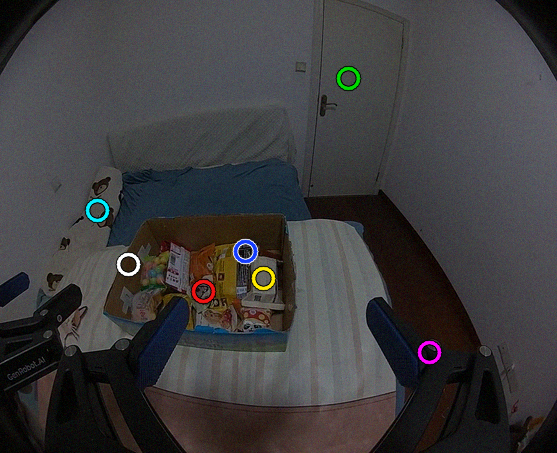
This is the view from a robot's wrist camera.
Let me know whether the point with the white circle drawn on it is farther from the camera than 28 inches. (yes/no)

No.

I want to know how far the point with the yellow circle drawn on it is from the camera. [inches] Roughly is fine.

18 inches.

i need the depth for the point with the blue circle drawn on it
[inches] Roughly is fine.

21 inches.

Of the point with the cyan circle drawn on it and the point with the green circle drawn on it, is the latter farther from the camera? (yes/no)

Yes.

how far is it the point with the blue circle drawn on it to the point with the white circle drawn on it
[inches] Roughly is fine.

12 inches.

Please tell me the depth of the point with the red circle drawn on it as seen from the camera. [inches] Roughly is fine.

19 inches.

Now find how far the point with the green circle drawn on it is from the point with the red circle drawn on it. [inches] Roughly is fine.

67 inches.

